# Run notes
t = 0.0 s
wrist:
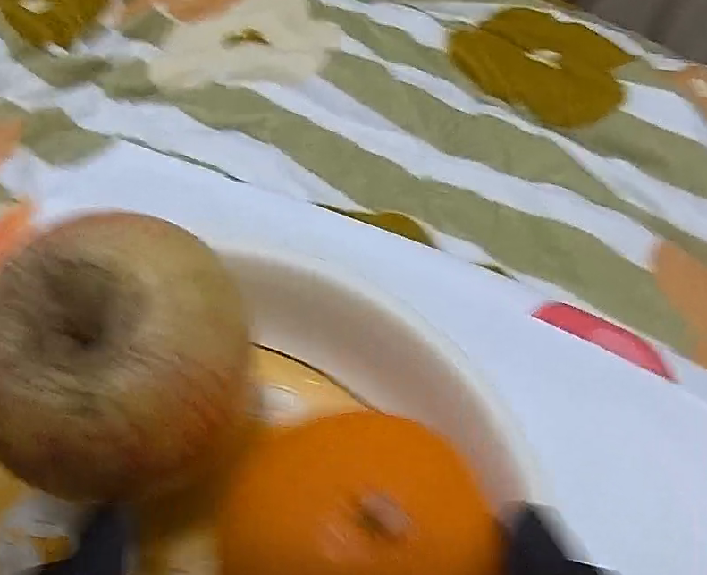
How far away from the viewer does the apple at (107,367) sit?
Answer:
It's about 9.9 centimeters away.
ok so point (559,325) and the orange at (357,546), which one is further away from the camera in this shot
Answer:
Point (559,325) is farther.
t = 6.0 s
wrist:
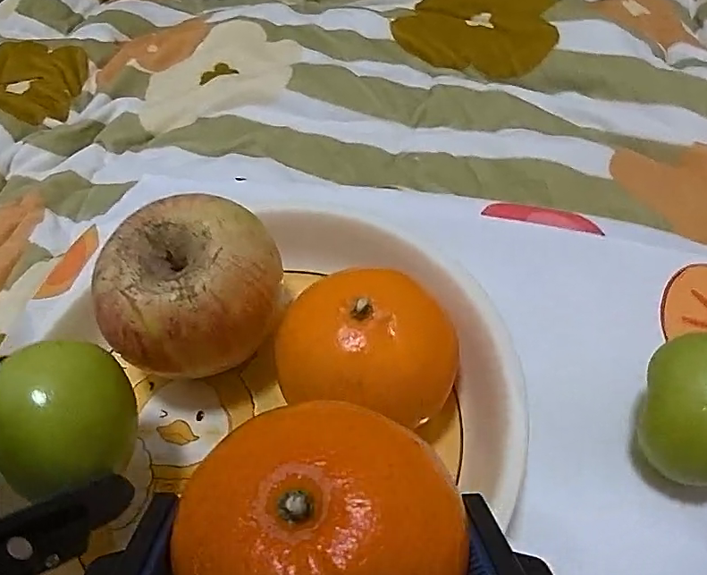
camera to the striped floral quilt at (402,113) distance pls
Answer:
Around 66.7 centimeters.
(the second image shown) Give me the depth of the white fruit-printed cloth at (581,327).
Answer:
That's 22.1 centimeters.
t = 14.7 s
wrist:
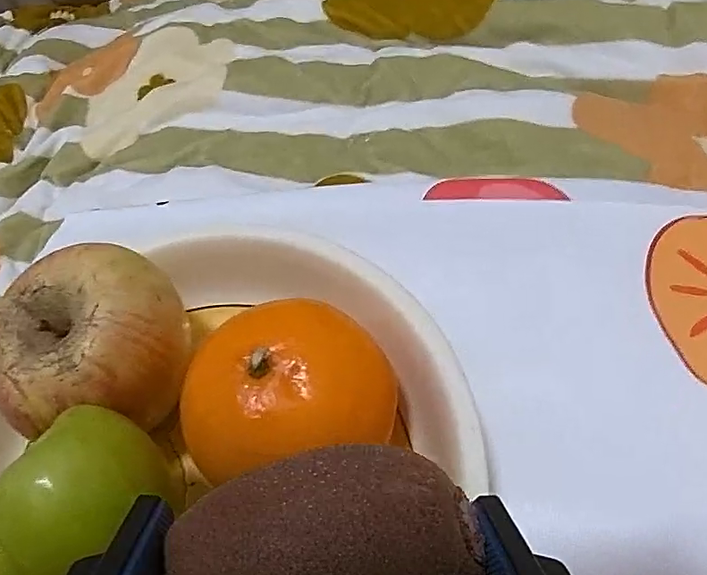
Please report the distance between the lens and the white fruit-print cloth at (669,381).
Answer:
Roughly 16.4 centimeters.
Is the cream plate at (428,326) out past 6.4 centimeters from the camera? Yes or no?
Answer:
Yes.
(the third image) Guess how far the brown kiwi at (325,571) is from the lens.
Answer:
That's 8.5 centimeters.
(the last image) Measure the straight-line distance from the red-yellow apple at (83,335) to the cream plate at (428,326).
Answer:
The distance is about 10.1 centimeters.
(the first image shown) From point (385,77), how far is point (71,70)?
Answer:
Close to 42.5 centimeters.
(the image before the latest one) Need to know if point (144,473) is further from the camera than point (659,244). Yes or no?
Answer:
No.
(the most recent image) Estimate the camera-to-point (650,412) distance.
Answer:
Around 15.9 centimeters.
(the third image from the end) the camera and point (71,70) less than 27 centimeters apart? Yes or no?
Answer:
No.
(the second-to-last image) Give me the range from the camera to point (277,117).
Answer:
Looks like 68.1 centimeters.
